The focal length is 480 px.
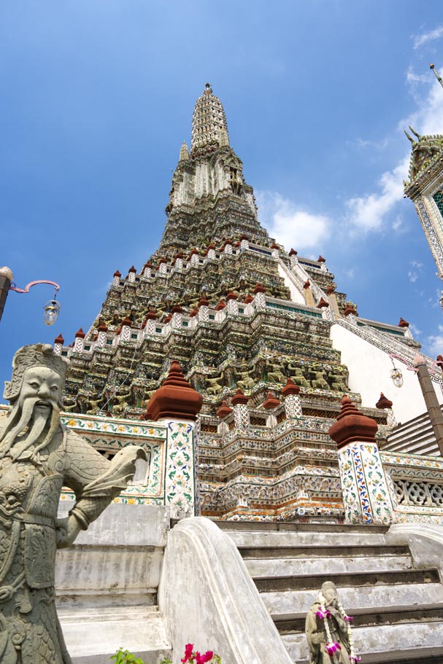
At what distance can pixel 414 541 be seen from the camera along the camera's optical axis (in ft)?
16.7

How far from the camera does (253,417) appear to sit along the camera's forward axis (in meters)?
12.2

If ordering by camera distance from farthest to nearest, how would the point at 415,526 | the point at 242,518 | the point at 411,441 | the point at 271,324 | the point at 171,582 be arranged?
the point at 271,324 → the point at 411,441 → the point at 242,518 → the point at 415,526 → the point at 171,582

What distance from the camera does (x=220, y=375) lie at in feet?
50.6

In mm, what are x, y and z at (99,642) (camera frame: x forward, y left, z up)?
(3297, 844, -2153)

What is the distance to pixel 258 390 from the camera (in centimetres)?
1393

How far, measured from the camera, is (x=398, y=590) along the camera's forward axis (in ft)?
14.4

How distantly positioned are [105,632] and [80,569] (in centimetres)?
55

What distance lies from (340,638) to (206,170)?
127 feet

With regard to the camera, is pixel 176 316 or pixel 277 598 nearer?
pixel 277 598

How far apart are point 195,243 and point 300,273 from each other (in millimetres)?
8555

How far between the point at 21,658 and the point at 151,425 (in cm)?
317

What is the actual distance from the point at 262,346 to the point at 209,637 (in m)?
13.3

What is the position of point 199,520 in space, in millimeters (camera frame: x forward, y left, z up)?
(3987, 183, -1575)

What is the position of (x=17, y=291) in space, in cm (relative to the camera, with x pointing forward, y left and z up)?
(796, 341, 68)

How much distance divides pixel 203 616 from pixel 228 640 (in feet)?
1.29

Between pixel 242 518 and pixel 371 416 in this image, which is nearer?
pixel 242 518

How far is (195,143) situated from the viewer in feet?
139

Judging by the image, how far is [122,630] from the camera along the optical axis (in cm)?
351

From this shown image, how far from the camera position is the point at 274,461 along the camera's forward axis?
11.2 metres

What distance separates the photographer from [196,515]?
4795 mm

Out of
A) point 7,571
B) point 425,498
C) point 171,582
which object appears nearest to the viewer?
point 7,571

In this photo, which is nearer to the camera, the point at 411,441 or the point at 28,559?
the point at 28,559
